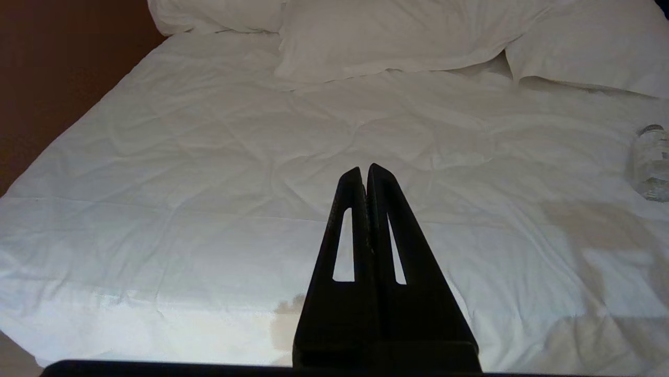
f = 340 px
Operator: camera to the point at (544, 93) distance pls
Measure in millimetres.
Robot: It's about 819 millimetres away.
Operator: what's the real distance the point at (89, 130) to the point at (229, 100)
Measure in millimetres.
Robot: Close to 313 millimetres.
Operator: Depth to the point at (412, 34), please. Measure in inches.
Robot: 34.8 inches or so.
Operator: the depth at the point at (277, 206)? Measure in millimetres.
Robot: The camera is 582 millimetres from the point at (277, 206).
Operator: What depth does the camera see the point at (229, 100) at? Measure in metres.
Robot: That's 0.834 metres.
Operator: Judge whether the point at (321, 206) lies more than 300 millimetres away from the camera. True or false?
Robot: True.
